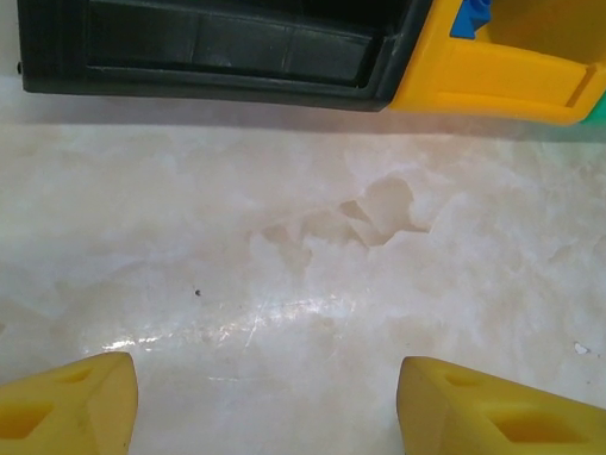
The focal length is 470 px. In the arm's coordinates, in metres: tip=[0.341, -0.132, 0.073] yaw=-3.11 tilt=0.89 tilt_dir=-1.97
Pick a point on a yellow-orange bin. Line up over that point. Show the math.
Yellow-orange bin: pixel (510, 79)
Where the gripper would land: (179, 375)
Gap right in the picture ≈ 0.119 m
Gap up in the picture ≈ 0.115 m
Picture right, in the arm's axes = (cos(yaw), sin(yaw)) = (cos(-3.11), sin(-3.11)) = (-1.000, -0.032)
Picture up, in the arm's axes = (-sin(yaw), cos(yaw)) = (0.032, -1.000)
Move = gap right × picture right + gap up × picture up = 0.119 × (-1.000, -0.032) + 0.115 × (0.032, -1.000) = (-0.115, -0.119) m
Target = tip + move = (0.341, -0.132) + (-0.115, -0.119) = (0.226, -0.251) m
Length of the move = √((-0.115)² + (-0.119)²) = 0.165 m
Lined up before moving (within 0.02 m)? 0.165 ≥ 0.02, so no
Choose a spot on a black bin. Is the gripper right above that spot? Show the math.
Black bin: pixel (199, 43)
Where the gripper would land: (179, 375)
Gap right in the picture ≈ -0.012 m (measured parallel to the ground, though from here the point appears right of the landing spot)
Gap up in the picture ≈ 0.090 m
Picture right, in the arm's axes = (cos(yaw), sin(yaw)) = (cos(-3.11), sin(-3.11)) = (-1.000, -0.032)
Picture up, in the arm's axes = (-sin(yaw), cos(yaw)) = (0.032, -1.000)
Move = gap right × picture right + gap up × picture up = -0.012 × (-1.000, -0.032) + 0.090 × (0.032, -1.000) = (0.015, -0.090) m
Target = tip + move = (0.341, -0.132) + (0.015, -0.090) = (0.356, -0.222) m
Length of the move = √(0.015² + (-0.090)²) = 0.091 m
Lined up (within 0.02 m)? 0.091 ≥ 0.02, so no
